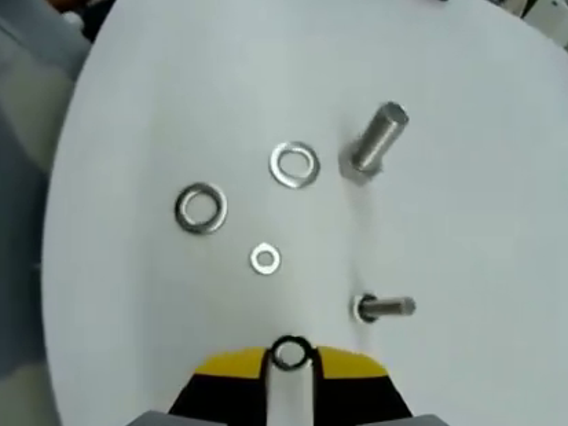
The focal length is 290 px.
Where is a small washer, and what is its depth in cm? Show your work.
Location: (301, 149)
Edges: (270, 165), (319, 165)
Apparent span = 319 − 270 = 49 px
Physical span ≈ 3.5 cm
Depth = focal length × physical span / apparent span = 290 × 3.5 / 49 = 20.7 cm
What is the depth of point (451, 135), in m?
0.232
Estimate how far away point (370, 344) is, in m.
0.173
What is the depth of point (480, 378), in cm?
16.9
